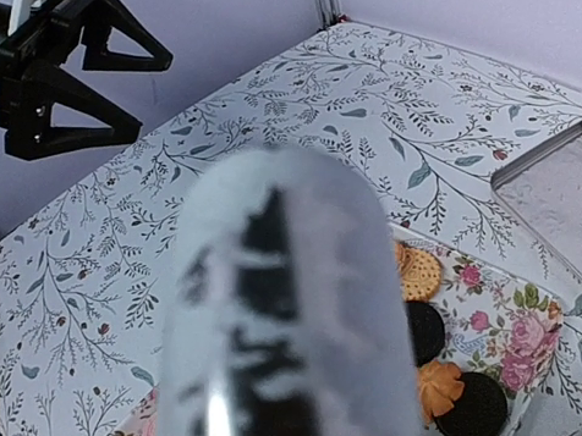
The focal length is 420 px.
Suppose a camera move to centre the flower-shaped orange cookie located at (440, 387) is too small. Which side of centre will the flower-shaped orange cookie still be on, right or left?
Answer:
right
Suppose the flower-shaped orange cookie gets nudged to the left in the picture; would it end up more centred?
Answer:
yes
